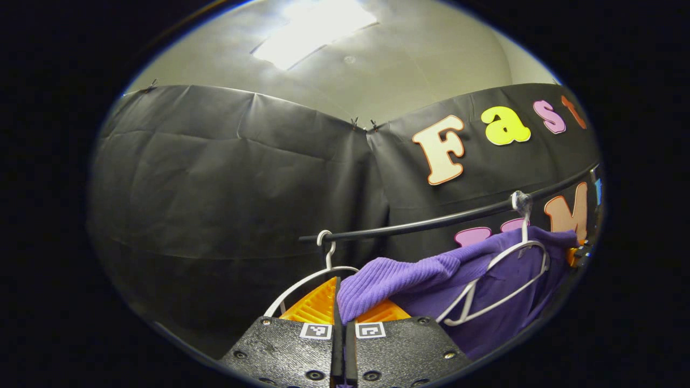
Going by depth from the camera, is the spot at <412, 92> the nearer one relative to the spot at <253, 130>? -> No.
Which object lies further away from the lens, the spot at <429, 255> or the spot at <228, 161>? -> The spot at <429, 255>.
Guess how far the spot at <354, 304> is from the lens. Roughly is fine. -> 9 cm.
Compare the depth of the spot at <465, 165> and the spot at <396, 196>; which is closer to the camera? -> The spot at <465, 165>.
